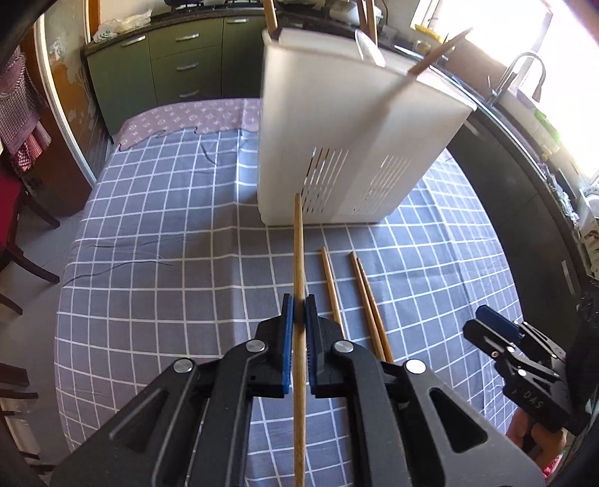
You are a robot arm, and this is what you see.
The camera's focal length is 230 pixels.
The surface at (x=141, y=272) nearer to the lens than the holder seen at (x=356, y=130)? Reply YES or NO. NO
